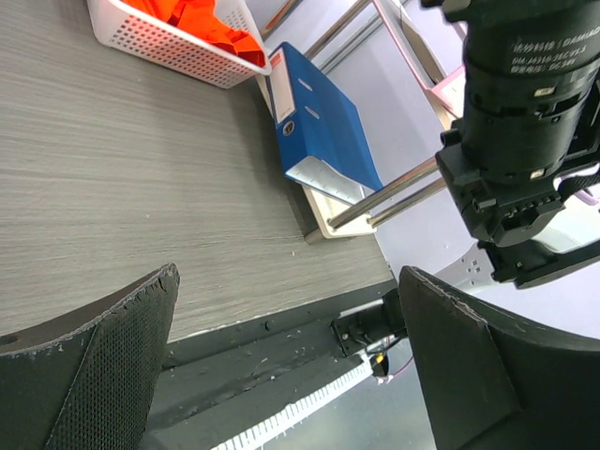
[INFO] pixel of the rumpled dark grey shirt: not visible
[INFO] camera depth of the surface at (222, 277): 559 millimeters
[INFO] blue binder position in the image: (322, 131)
